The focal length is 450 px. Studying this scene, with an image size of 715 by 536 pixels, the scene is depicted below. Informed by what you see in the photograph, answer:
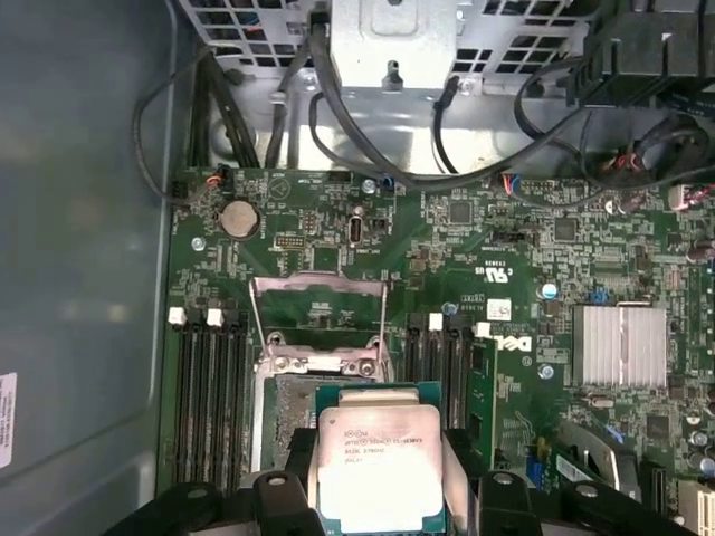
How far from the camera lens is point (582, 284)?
24.3 centimetres

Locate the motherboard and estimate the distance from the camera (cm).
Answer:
[447, 268], 24.5 cm

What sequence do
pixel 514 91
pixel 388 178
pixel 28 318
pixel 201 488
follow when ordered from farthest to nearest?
1. pixel 514 91
2. pixel 388 178
3. pixel 28 318
4. pixel 201 488

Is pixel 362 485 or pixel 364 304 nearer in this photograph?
pixel 362 485

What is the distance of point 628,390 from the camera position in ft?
0.78

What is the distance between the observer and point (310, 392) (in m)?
0.24

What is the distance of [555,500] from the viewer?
10.7 cm

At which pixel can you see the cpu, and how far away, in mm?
(381, 460), 150 mm

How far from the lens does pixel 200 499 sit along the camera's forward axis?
0.331 feet

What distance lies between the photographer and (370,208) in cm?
24.8

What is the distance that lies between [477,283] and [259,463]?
0.507 feet

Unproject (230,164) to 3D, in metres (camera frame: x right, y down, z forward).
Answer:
(-0.075, -0.065, 0.267)

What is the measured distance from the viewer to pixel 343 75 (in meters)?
0.17

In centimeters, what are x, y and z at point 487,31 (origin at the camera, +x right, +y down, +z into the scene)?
(6.6, -12.0, 21.8)

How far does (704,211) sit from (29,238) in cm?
31.8

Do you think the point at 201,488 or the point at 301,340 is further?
the point at 301,340

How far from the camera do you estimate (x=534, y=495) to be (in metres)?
0.11

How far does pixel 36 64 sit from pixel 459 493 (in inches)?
7.44

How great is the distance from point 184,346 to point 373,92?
165 mm
